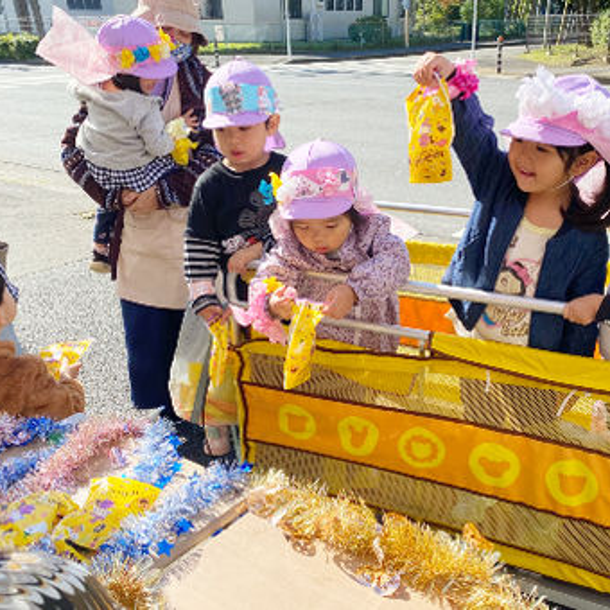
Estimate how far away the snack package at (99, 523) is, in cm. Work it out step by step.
Edge pixels: (55, 551), (139, 481)
Actual size ≈ 27.3 cm
Apparent size = √((139 - 55)² + (551 - 481)²) = 109 px
Focal length ≈ 660 px
Distance = focal length × actual size / apparent size = 660 × 27.3 / 109 = 165.3 cm
